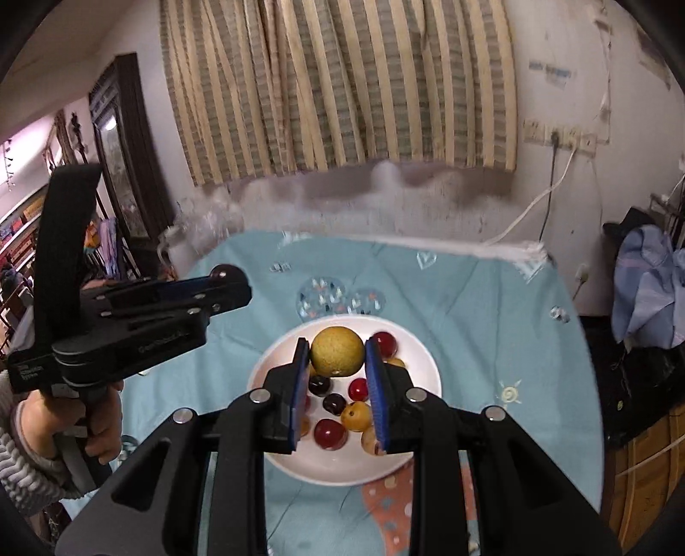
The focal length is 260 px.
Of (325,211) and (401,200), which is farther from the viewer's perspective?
(325,211)

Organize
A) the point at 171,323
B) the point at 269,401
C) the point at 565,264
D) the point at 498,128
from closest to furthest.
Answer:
the point at 269,401 < the point at 171,323 < the point at 498,128 < the point at 565,264

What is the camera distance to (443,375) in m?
0.320

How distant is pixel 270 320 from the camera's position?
46.8cm

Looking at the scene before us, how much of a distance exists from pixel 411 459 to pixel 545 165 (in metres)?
1.034

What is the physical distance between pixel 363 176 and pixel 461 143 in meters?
0.441

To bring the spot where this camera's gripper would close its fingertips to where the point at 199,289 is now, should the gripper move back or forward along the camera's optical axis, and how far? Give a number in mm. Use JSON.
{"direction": "forward", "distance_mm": 23}

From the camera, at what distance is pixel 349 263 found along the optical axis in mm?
555

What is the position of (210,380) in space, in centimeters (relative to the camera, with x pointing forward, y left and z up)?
(37.8, 21.4, -16.7)

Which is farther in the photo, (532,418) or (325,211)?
(325,211)

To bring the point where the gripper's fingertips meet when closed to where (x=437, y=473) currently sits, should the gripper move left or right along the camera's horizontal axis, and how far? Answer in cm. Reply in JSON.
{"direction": "right", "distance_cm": 2.2}

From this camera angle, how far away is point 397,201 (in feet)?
3.366

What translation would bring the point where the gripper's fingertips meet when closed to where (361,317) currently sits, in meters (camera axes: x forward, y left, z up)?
(0.272, -0.034, -0.022)

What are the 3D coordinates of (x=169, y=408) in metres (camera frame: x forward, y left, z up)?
(0.334, 0.283, -0.215)

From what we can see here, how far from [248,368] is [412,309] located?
0.287 metres

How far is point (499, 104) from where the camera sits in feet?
1.835

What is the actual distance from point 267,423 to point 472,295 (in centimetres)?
43.7

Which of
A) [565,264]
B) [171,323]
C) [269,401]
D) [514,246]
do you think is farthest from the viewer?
[565,264]

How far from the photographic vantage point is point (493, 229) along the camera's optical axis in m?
0.938

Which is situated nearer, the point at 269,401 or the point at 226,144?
the point at 269,401

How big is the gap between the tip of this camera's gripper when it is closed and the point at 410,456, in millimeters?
194

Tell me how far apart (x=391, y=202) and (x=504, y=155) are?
0.503 m

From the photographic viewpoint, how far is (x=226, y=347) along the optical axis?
43.3 centimetres

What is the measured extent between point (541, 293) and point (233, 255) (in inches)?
28.90

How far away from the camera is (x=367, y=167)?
0.973 m

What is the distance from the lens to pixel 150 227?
4.220ft

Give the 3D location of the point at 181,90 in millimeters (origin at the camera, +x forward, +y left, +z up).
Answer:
(860, 770, 928)
